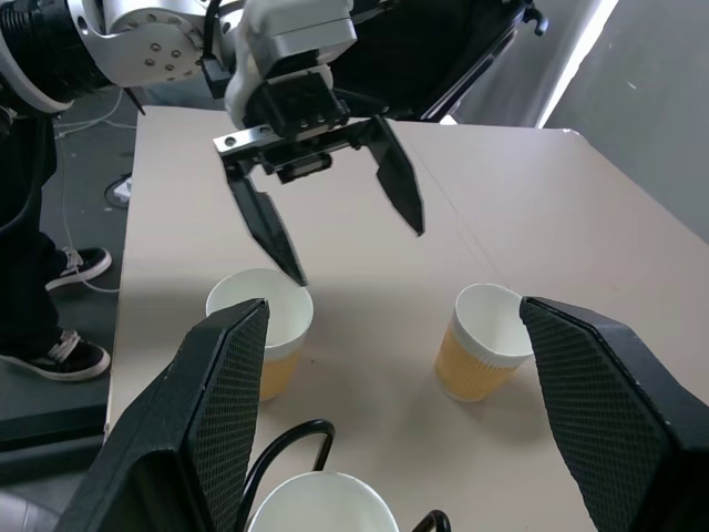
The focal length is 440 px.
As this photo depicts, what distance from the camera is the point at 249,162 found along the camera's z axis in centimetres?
23.7

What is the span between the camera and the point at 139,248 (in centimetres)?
42.5

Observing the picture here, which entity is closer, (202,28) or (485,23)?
(202,28)

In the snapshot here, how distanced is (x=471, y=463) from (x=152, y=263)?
33.3 centimetres

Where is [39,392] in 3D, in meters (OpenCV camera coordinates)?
(-0.747, 0.305, 1.042)

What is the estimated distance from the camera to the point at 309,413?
33.9 centimetres

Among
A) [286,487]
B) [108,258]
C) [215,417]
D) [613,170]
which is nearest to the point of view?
[215,417]

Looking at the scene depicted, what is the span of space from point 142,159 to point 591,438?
1.825 feet

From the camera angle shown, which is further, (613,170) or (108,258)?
(108,258)

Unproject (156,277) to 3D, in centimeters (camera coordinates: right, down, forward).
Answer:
(-17.9, 1.0, 40.6)

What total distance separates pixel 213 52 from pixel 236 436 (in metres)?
0.247

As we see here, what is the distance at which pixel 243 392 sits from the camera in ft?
0.274

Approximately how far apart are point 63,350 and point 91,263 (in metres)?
0.326

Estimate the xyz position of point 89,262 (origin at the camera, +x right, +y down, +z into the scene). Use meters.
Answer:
(-0.773, -0.013, 1.289)

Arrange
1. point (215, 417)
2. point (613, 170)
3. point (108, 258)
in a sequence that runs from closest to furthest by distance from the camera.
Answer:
point (215, 417), point (613, 170), point (108, 258)

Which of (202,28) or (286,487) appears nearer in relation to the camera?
(286,487)

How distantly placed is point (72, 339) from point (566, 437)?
124.1cm

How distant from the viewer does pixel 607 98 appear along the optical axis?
1.048 meters

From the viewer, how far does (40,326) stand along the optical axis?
1.014m

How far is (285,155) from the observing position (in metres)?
0.252

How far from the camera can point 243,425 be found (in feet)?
0.270

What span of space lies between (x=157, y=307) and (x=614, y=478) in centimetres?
37.9

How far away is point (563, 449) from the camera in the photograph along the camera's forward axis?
8.5 centimetres
